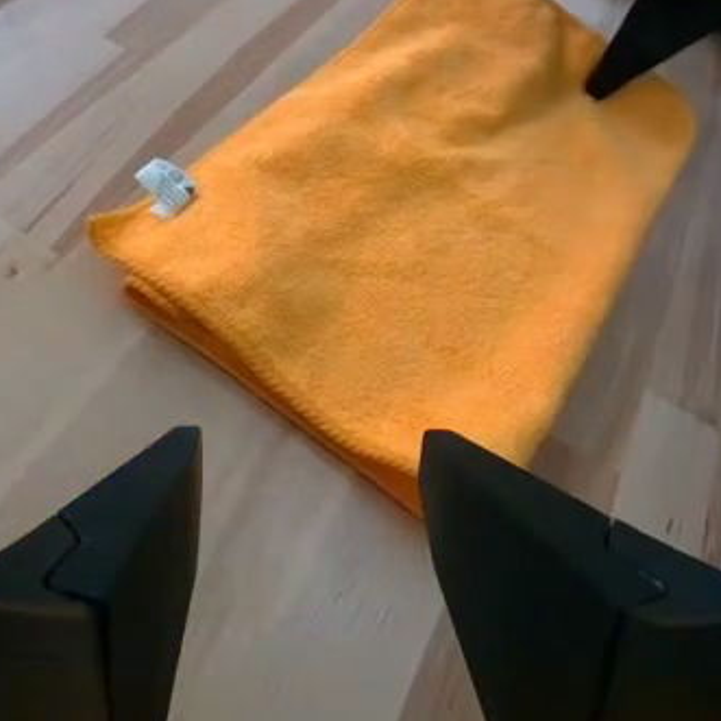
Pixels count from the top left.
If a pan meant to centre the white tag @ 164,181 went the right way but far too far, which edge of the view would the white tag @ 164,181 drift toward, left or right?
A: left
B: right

B

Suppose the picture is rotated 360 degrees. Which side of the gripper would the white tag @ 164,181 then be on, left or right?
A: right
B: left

B

